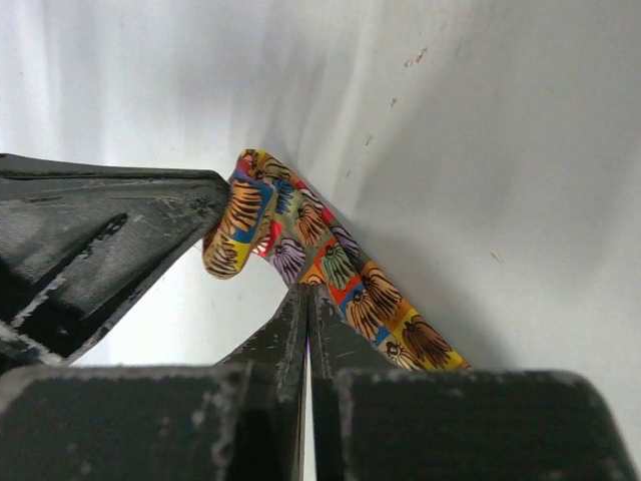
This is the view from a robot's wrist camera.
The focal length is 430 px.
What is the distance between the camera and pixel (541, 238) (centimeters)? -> approx. 12 centimeters
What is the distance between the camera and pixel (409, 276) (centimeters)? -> approx. 15 centimeters
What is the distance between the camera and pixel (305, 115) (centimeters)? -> approx. 17 centimeters
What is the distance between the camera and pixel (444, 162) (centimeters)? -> approx. 14 centimeters
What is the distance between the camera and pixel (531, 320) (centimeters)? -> approx. 13 centimeters
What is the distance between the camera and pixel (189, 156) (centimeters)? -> approx. 22 centimeters
